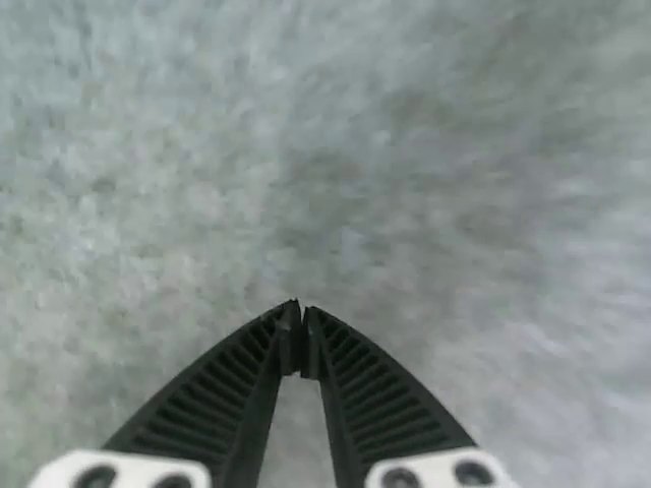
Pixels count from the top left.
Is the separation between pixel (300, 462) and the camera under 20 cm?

Yes.

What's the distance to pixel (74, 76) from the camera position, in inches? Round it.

4 in.

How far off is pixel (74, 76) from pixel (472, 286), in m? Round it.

0.12 m.

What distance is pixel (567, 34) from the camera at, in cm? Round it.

12 cm.

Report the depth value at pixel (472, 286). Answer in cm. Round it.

14 cm.

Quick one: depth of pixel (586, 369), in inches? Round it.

6 in.

